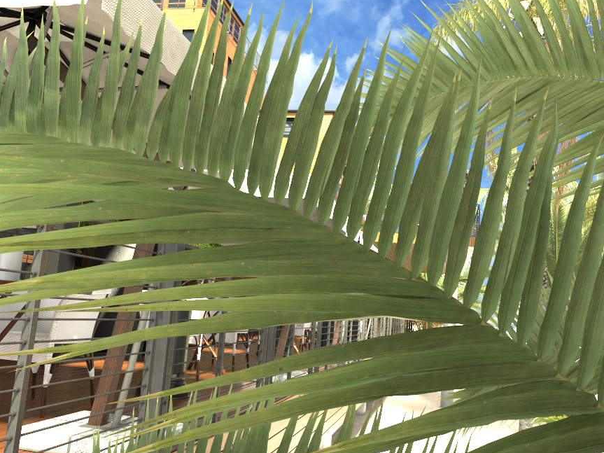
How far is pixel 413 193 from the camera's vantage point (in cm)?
61

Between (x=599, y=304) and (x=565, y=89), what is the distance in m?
0.94

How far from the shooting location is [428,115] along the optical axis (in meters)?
1.73

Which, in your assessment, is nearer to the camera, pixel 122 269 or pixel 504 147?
pixel 122 269

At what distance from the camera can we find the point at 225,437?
3.71 m

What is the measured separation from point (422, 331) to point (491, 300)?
0.34ft

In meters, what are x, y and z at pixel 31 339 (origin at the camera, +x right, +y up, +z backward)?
(-0.83, -0.35, -1.95)

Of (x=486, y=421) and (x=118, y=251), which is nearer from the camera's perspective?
(x=486, y=421)

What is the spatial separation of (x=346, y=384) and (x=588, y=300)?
0.89ft

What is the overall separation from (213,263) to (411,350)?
0.15m

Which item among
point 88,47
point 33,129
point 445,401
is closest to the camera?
point 33,129

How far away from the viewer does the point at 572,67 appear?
1346 mm

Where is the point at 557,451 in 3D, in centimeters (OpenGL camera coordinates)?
(15, -13, -35)

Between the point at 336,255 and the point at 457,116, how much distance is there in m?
1.22

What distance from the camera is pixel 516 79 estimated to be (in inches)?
59.4

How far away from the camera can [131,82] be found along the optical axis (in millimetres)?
822

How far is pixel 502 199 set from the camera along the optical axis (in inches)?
23.4

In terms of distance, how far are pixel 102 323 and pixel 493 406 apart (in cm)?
759

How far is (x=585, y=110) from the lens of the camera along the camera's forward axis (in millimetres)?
1259

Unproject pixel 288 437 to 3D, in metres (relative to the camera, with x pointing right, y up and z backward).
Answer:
(-0.03, -0.42, -1.24)

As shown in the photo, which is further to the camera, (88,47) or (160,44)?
(88,47)

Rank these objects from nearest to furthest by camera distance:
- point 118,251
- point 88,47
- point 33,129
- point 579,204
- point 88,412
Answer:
point 579,204 < point 33,129 < point 88,412 < point 88,47 < point 118,251

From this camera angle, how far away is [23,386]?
75.7 inches
